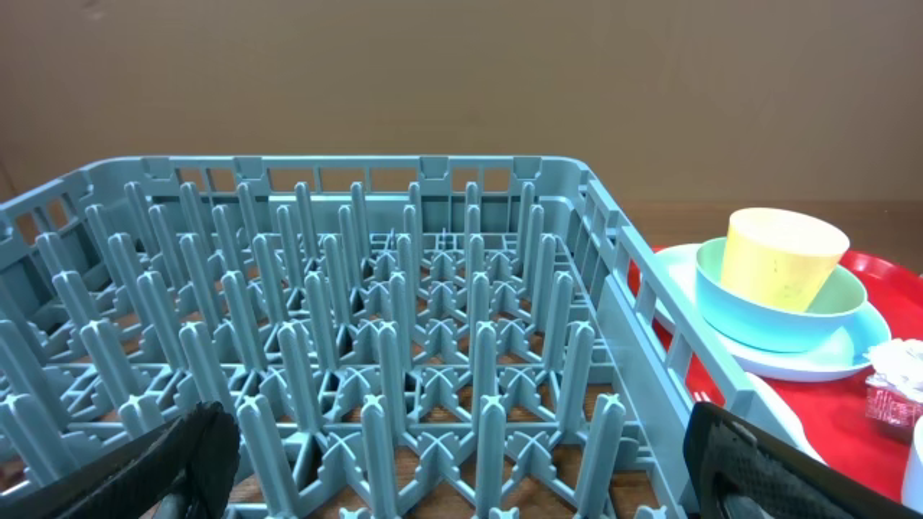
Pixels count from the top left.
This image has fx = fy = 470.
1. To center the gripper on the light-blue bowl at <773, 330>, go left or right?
Right for the light-blue bowl at <773, 330>.
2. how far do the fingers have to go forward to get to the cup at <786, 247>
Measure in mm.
232 millimeters more.
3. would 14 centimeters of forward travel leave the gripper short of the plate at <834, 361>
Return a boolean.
true
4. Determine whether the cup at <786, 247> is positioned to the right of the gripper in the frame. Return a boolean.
true
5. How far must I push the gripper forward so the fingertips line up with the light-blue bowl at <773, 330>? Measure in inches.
About 8.5 inches.
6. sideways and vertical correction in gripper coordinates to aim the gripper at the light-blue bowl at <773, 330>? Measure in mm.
Move 232 millimeters right and 126 millimeters down.
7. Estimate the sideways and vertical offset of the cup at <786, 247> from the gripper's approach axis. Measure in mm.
To line the gripper up with the cup at <786, 247> in its own frame, it should move 233 millimeters right and 65 millimeters down.
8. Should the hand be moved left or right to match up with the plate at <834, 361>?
Looks like right.
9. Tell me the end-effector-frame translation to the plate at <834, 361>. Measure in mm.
You'd move 277 millimeters right, 146 millimeters down and 206 millimeters forward.
